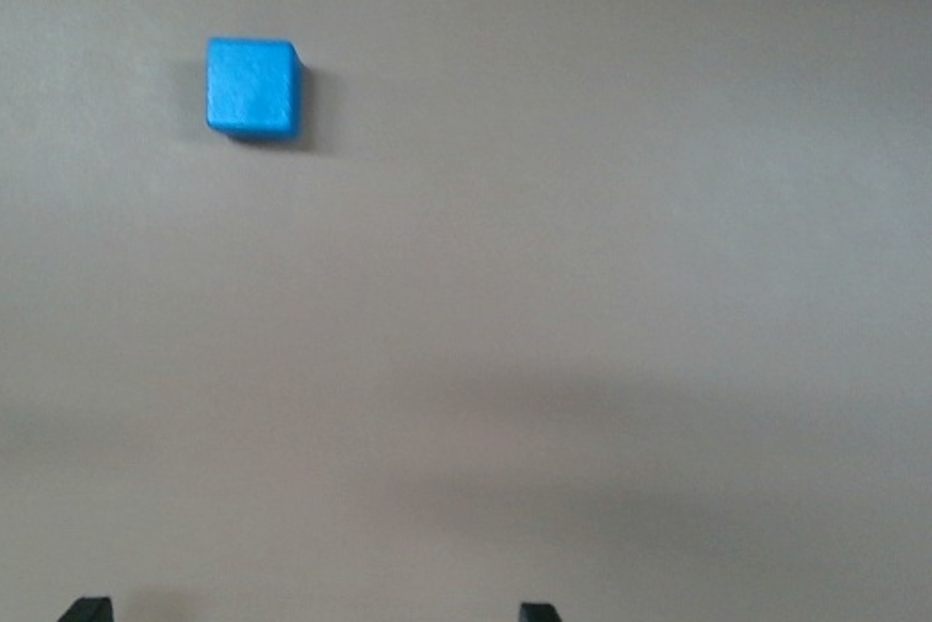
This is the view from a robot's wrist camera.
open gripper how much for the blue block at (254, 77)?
2.1 in

